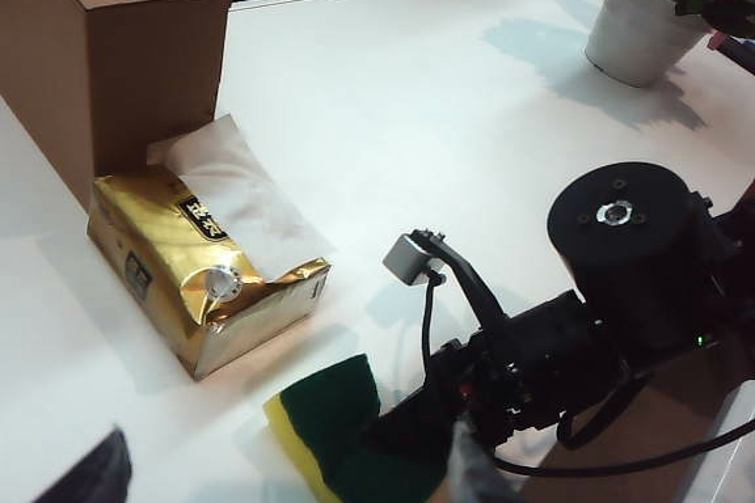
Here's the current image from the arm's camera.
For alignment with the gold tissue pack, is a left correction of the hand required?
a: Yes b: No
a
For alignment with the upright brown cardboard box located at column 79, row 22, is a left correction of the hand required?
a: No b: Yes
b
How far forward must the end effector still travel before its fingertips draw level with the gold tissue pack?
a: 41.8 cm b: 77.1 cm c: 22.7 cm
c
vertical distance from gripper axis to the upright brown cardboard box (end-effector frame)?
Up by 1.5 cm.
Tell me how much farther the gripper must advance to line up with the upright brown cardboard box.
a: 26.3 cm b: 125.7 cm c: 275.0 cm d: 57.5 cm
a
